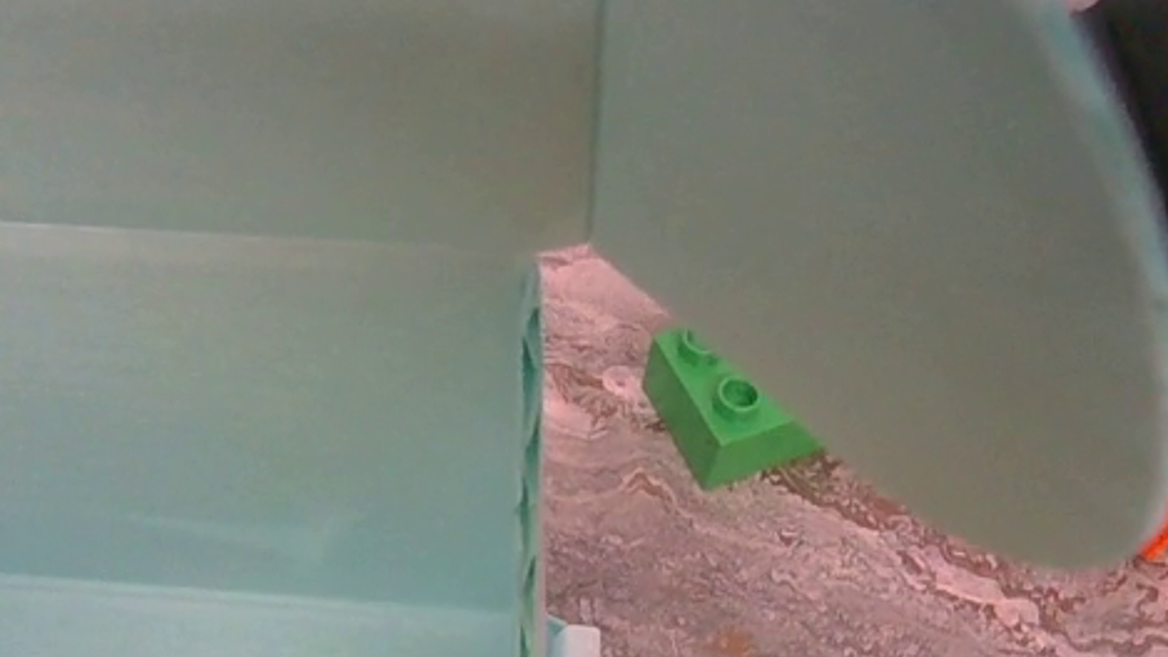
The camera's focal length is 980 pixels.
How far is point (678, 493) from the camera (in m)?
0.216
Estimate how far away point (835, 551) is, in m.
0.208
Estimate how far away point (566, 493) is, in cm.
21.4
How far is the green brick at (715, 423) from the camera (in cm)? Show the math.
True span: about 3.5 cm
Edges: (647, 364), (765, 467)
Span in the image = sqrt((765 - 647)^2 + (467 - 364)^2) = 157 px
Depth = focal length * true span / span in the image = 980 * 3.5 / 157 = 21.8 cm
